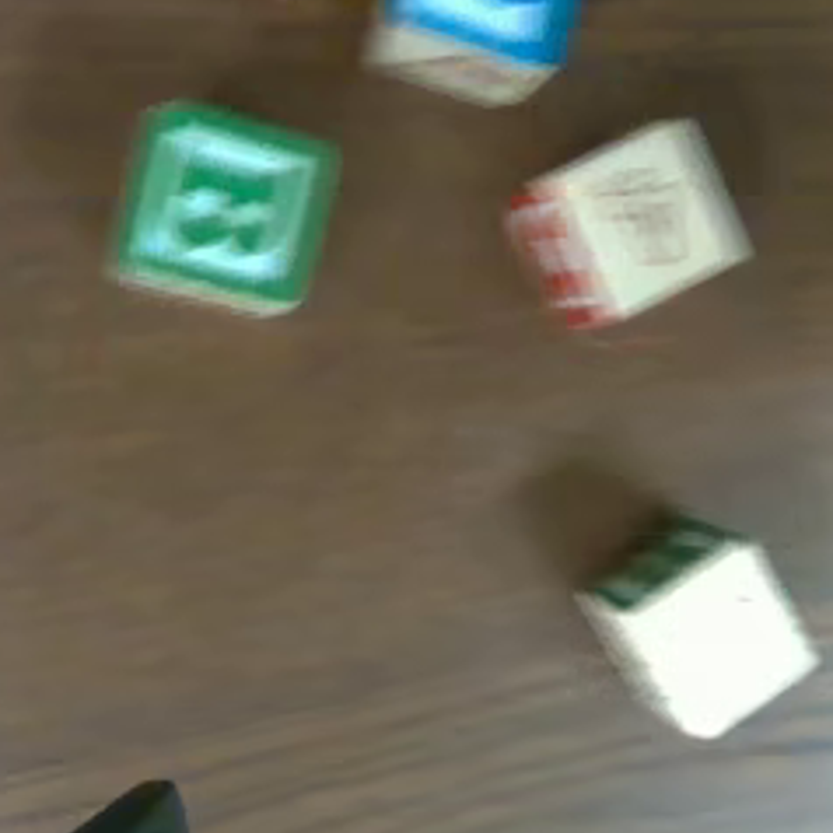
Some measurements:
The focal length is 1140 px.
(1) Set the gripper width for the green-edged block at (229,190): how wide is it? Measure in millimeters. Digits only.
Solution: 34
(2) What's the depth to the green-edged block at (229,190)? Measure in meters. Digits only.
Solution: 0.197
